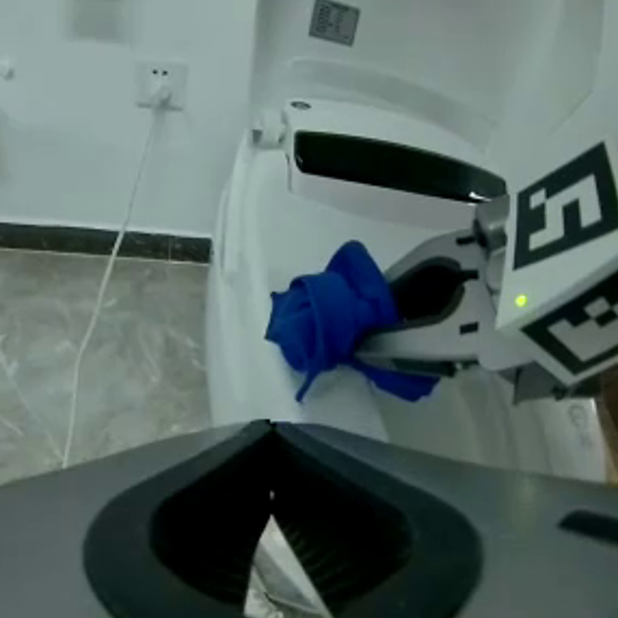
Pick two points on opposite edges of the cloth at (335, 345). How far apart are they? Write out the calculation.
Real size ~ 8.1 cm
Endpoints: (290, 368), (396, 314)
Size in pixels = sqrt((396 - 290)**2 + (368 - 314)**2) = 119 px
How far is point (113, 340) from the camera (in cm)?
64.0
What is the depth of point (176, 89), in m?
0.507
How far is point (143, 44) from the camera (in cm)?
44.4
